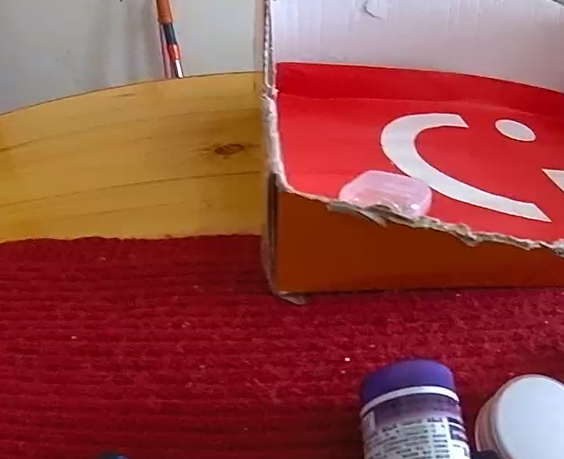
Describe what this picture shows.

An open cardboard box with a red inside and a small translucent pink item sits on a wooden table partly covered by a red ribbed cloth, with a purple-lidded bottle and a white-topped container nearby.

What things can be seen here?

A cardboard box, a small translucent pink item, a purple-lidded bottle, a white-topped container, a red cloth and a wooden table.

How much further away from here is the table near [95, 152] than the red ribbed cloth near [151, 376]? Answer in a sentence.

The difference in camera distance, the table near [95, 152] minus the red ribbed cloth near [151, 376], is 14.3 centimetres.

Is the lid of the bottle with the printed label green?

No, it's purple.

